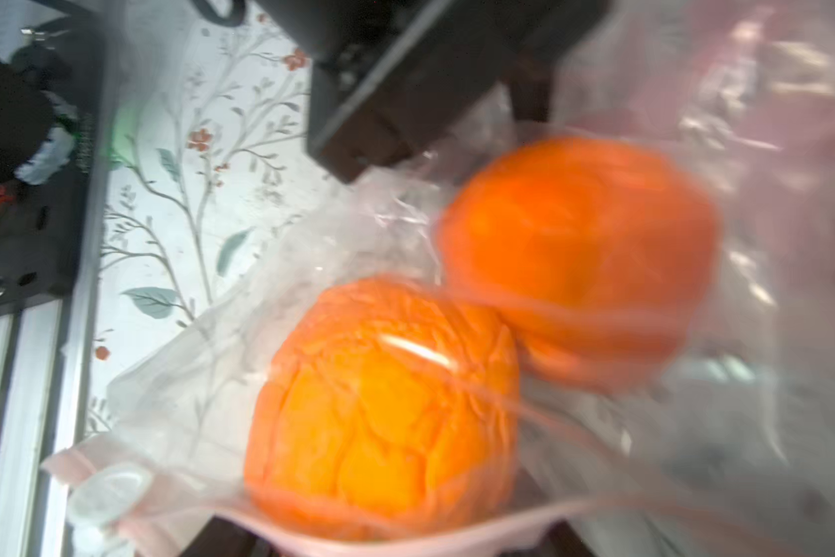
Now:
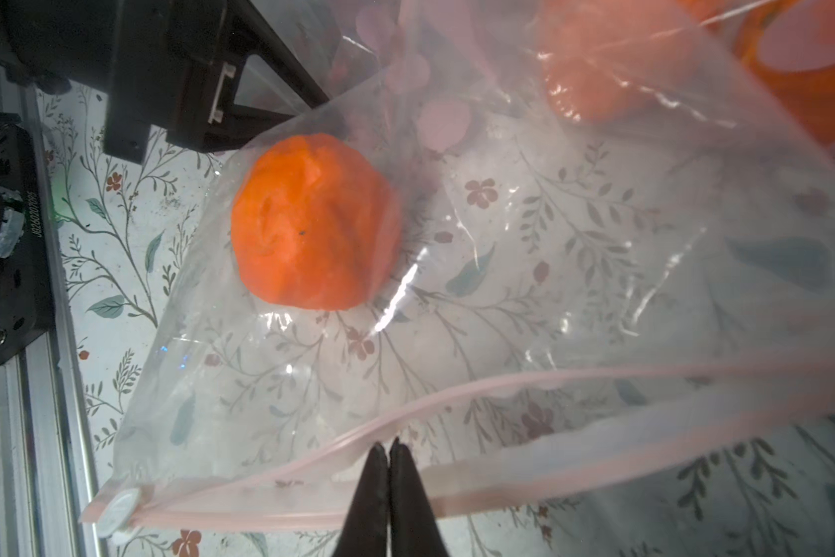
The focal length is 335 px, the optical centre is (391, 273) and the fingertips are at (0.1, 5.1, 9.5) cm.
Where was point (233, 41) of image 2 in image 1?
[541, 49]
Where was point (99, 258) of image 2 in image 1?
[156, 230]
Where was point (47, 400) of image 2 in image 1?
[34, 395]
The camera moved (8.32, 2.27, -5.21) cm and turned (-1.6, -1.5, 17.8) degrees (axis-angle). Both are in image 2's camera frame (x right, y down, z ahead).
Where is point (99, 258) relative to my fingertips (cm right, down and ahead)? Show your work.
Same point in image 1: (156, 230)
Lens distortion: small
Without the rotation = (156, 230) rotated by (1.6, 1.5, -17.8) degrees = (165, 293)
Disparity in x = 165 - 99 = 66 px
Pixels from centre = 165 - 391 = -226 px
Depth = (focal length × move right - pixels from centre × move ahead) / disparity = (335 × 8.32 - (-226) × (-5.21)) / 66 = (2787.2 - 1177.46) / 66 = 1609.74 / 66 = 24.4 cm
Right of the camera = (x - centre x) × depth / focal length = (99 - 391) × 24.4 / 335 = -21.3 cm
Down from the camera = (y - centre y) × depth / focal length = (258 - 273) × 24.4 / 335 = -1.1 cm
From the fingertips = (right, down, depth) - fingertips = (-21.3, -1.1, 24.4) - (0.1, 5.1, 9.5) = (-21.4, -6.2, 14.9) cm
Between the fingers? no
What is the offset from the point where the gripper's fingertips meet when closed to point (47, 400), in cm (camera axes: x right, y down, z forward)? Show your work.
Same point in image 1: (34, 395)
Lens distortion: small
Without the rotation = (34, 395) rotated by (1.6, 1.5, -17.8) degrees = (107, 479)
Disparity in y = 479 - 400 = 79 px
Pixels from centre = 479 - 273 = 206 px
Depth = (focal length × move down - pixels from centre × move ahead) / disparity = (335 × 2.27 - 206 × (-5.21)) / 79 = (760.45 - (-1073.26)) / 79 = 1833.71 / 79 = 23.2 cm
Right of the camera ≈ -23.9 cm
Down from the camera ≈ 8.2 cm
From the fingertips = (right, down, depth) - fingertips = (-23.9, 8.2, 23.2) - (0.1, 5.1, 9.5) = (-24.0, 3.1, 13.7) cm
Between the fingers? no
